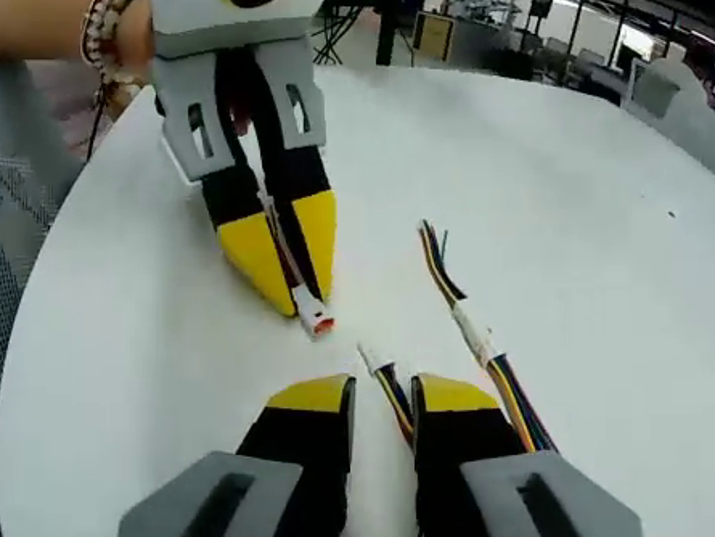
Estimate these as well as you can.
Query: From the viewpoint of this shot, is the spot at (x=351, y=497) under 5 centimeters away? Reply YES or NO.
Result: NO
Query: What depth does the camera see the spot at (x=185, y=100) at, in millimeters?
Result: 121 millimeters from the camera.
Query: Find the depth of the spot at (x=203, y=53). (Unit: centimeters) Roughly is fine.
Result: Somewhere near 12 centimeters.
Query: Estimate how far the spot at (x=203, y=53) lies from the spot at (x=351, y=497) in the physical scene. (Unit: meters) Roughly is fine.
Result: Around 0.19 meters, point to point.
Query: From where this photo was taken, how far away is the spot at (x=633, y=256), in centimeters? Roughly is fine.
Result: Estimated at 21 centimeters.
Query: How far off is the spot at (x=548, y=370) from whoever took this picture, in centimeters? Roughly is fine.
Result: That's 14 centimeters.
